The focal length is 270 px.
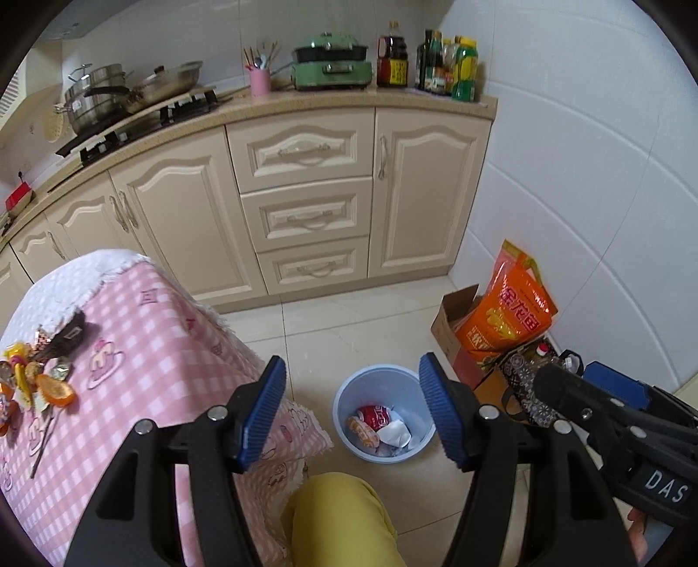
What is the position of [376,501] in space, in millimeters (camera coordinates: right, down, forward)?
(34, 279, 275)

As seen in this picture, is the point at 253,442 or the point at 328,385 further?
the point at 328,385

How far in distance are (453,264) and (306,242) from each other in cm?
68.1

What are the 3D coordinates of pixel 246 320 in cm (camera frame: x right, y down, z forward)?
(-43.5, 12.1, 105.4)

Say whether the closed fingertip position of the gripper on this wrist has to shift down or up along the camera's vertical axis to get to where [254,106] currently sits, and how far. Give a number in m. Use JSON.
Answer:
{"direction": "up", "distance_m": 0.501}

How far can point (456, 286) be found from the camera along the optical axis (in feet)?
3.85

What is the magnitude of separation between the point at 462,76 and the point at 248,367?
96.4 cm

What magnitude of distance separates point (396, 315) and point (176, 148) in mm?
981

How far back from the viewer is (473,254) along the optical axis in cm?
100.2

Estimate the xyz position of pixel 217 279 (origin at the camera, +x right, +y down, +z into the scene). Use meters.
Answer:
(-0.496, -0.044, 0.915)

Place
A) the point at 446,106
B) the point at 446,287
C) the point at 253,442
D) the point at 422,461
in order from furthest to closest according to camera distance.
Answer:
the point at 446,287, the point at 422,461, the point at 446,106, the point at 253,442

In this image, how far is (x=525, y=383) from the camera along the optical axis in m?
0.57

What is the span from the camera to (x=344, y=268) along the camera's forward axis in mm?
1031

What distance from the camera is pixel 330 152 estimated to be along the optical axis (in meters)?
0.68

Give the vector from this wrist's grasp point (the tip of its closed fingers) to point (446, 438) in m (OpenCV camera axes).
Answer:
(0.033, 0.016, -0.052)

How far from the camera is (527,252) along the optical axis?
701mm

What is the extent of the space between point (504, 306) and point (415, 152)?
548 mm

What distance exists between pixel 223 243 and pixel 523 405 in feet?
3.34

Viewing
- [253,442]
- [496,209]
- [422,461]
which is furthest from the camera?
[496,209]

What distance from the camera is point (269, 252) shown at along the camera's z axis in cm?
88.9

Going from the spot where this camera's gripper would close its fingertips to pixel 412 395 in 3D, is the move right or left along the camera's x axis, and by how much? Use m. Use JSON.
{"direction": "right", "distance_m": 0.166}

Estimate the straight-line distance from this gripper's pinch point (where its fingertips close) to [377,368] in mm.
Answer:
545

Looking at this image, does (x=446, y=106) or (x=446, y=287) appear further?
(x=446, y=287)

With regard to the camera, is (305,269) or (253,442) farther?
(305,269)

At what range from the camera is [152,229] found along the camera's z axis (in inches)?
26.79

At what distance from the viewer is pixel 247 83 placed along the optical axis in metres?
0.84

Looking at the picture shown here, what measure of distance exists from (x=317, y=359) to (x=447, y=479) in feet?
2.04
